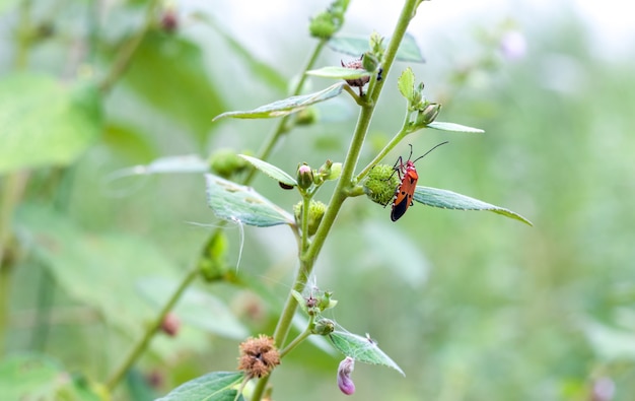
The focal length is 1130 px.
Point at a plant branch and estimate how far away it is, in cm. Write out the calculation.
Location: (150, 331)
Edge pixels: (108, 389), (197, 265)
Apparent size = sqrt((197 - 108)^2 + (389 - 265)^2) = 153 px
True size ≈ 4.7 cm
Distance = focal length * true size / apparent size = 1130 * 4.7 / 153 = 34.7 cm
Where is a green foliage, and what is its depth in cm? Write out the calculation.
Location: (287, 105)
Edge pixels: (214, 120), (341, 90)
Apparent size = sqrt((341 - 214)^2 + (120 - 90)^2) = 130 px
True size ≈ 2.7 cm
Distance = focal length * true size / apparent size = 1130 * 2.7 / 130 = 23.5 cm
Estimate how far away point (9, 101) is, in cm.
41.7
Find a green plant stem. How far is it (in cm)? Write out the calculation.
Location: (244, 181)
Edge pixels: (111, 388), (321, 41)
Apparent size = sqrt((321 - 111)^2 + (388 - 41)^2) = 406 px
True size ≈ 12.6 cm
Distance = focal length * true size / apparent size = 1130 * 12.6 / 406 = 35.1 cm
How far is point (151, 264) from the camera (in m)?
0.46
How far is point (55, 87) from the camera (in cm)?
43.0
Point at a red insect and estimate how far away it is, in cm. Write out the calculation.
Location: (406, 184)
Edge pixels: (393, 220), (441, 142)
Apparent size = sqrt((441 - 393)^2 + (220 - 142)^2) = 92 px
True size ≈ 2.1 cm
Distance = focal length * true size / apparent size = 1130 * 2.1 / 92 = 25.8 cm
